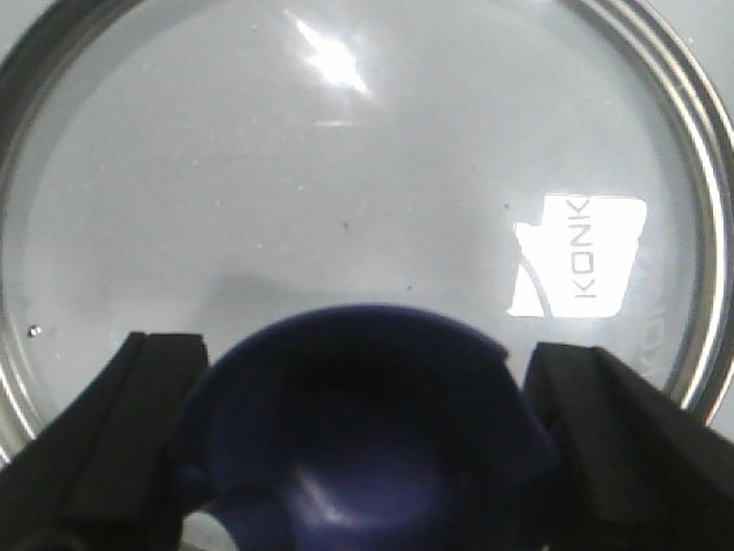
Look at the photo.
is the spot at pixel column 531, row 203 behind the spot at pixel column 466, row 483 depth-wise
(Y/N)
Y.
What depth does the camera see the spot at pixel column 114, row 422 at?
85 mm.
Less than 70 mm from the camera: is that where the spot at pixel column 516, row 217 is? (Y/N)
N.
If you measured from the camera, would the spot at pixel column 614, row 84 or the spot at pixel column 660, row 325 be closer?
The spot at pixel column 614, row 84.
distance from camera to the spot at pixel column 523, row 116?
137 mm.
